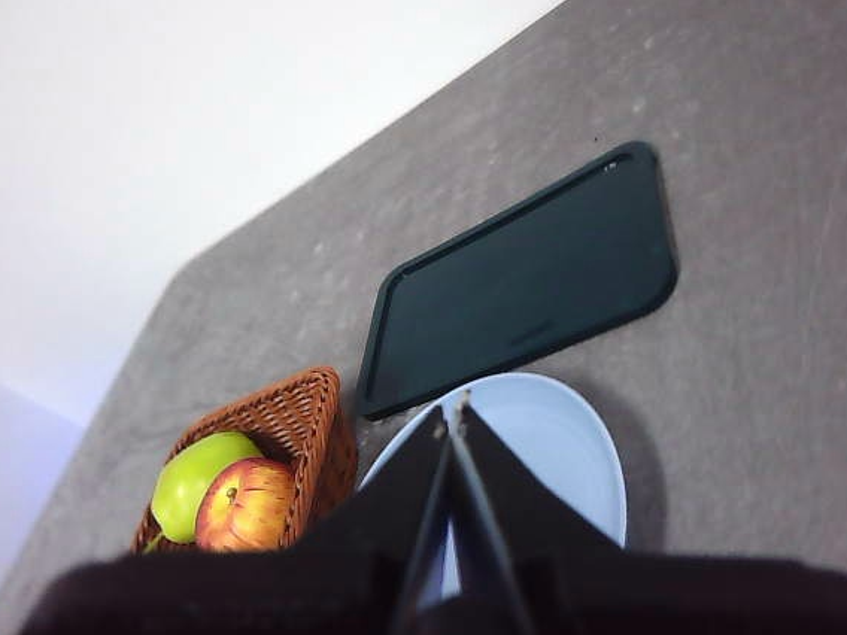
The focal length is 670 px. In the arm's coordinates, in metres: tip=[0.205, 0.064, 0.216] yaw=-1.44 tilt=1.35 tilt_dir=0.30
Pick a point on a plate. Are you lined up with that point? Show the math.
Plate: at (559, 452)
Where the gripper would land if lowered straight down: below the image
Offset right in the image ~ -0.069 m
Offset up in the image ~ 0.162 m
Image right, in the arm's axes = (cos(yaw), sin(yaw)) = (cos(-1.44), sin(-1.44)) = (0.130, -0.991)
Image up, in the arm's axes = (-sin(yaw), cos(yaw)) = (0.991, 0.130)
Move = offset right * image right + offset up * image up = -0.069 * (0.130, -0.991) + 0.162 * (0.991, 0.130) = (0.152, 0.089) m
Target = tip + move = (0.205, 0.064) + (0.152, 0.089) = (0.357, 0.153) m
Length of the move = sqrt(0.152**2 + 0.089**2) = 0.176 m
Lined up (within 0.02 m)? 0.176 >= 0.02, so no
